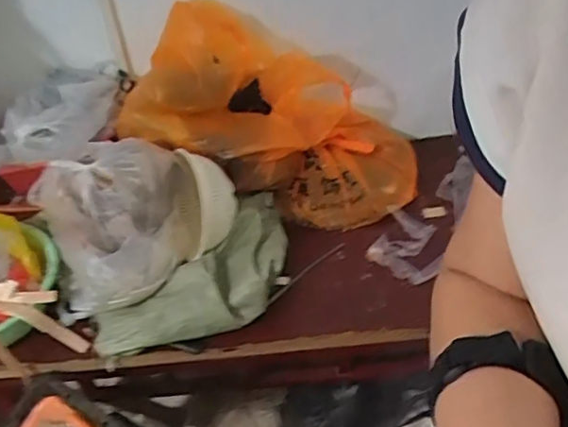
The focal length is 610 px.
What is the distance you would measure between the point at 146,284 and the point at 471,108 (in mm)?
953

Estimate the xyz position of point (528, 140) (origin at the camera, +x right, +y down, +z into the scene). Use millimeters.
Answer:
(106, -32, 266)

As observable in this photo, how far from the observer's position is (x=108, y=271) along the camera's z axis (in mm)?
1123

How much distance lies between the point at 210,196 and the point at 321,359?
0.403m

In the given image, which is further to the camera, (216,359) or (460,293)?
(216,359)

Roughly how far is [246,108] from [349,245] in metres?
0.392

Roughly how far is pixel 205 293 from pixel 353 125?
0.557 metres

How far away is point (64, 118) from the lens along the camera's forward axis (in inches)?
49.45

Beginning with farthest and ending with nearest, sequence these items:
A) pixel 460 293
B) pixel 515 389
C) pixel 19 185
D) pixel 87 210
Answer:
pixel 19 185 → pixel 87 210 → pixel 460 293 → pixel 515 389

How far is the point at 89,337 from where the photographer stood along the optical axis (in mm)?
1199

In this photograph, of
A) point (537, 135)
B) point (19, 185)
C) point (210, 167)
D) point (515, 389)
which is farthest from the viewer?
point (19, 185)

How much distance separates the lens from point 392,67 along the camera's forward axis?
1.424m

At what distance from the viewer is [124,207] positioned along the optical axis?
1.107 metres

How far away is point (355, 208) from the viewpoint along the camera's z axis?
1.379 m

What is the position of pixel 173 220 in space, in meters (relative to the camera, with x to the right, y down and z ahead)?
(-0.224, 0.014, 1.214)

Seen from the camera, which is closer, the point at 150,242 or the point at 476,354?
the point at 476,354

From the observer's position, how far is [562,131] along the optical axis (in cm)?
25.4

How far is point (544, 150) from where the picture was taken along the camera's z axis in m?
0.262

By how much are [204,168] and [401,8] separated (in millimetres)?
620

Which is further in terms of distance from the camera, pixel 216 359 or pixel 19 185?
pixel 19 185

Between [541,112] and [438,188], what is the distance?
1159mm

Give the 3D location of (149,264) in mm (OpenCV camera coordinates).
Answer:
(-262, 98, 1172)

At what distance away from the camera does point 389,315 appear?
1162 millimetres
